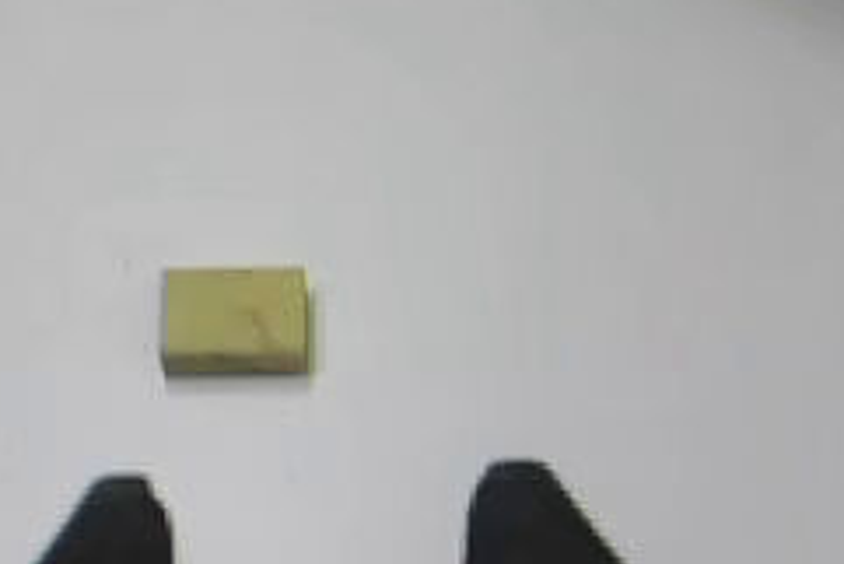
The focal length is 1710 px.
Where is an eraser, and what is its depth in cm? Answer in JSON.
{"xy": [236, 320], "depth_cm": 35.4}
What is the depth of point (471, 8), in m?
0.41
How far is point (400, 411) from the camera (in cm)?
35.7
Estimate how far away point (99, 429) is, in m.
0.36
